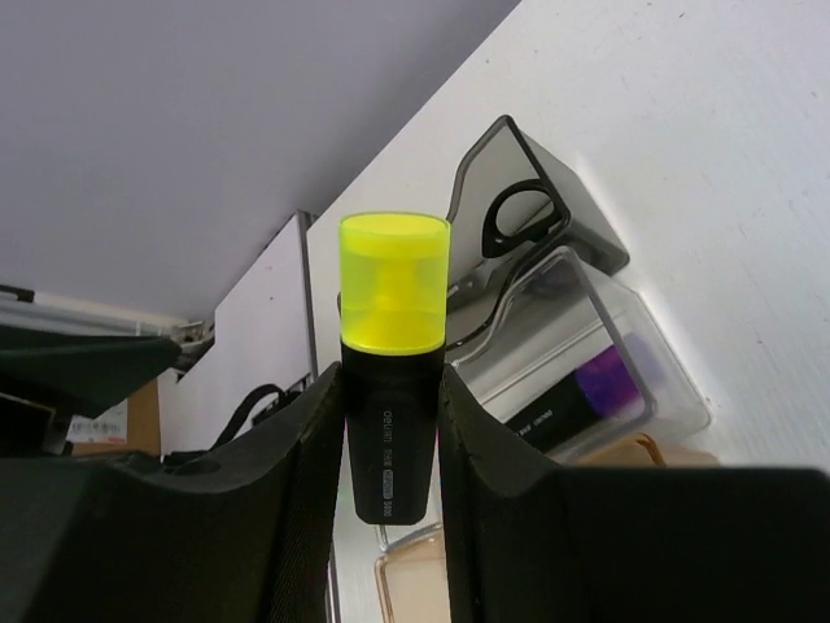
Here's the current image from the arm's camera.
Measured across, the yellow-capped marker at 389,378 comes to 1 inch.
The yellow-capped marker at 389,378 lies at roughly 5 inches from the camera.
